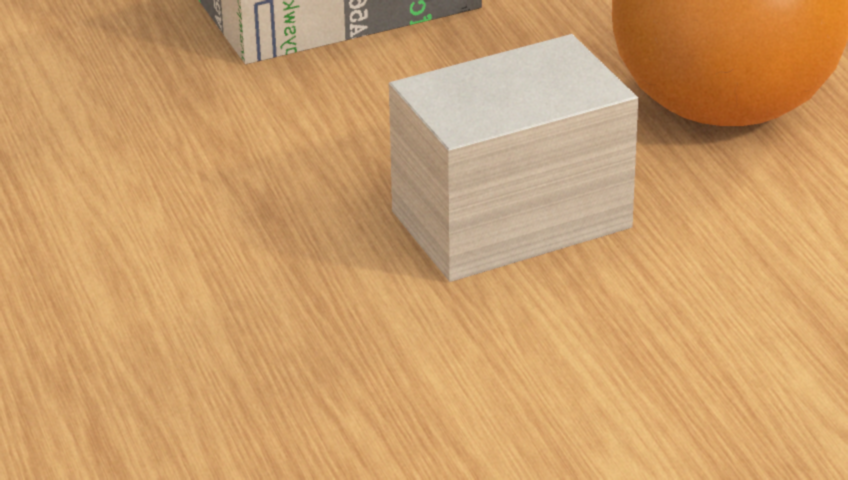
Input: The surface at [409, 51]: how much farther than the surface at [714, 396]? No need to be exact.
Output: 17 centimetres.
Input: What's the camera's distance to the block seen at [512, 155]? No need to be exact.
Output: 75 centimetres.
Input: Determine the distance from the block seen at [512, 155] to the surface at [394, 337]. No need to be exact.
Output: 7 centimetres.
Input: How far away does the surface at [768, 101] sit from the point where this was shot? No need to be exact.
Output: 81 centimetres.
Input: Between the surface at [394, 337] and the surface at [481, 48], which is at greater depth?
Output: The surface at [481, 48].
Input: Can you tell how far the surface at [326, 3] is from the camera? No need to be exact.
Output: 88 centimetres.
Input: I'd like the distance from the camera to the surface at [644, 28]. No need to be exact.
Output: 81 centimetres.
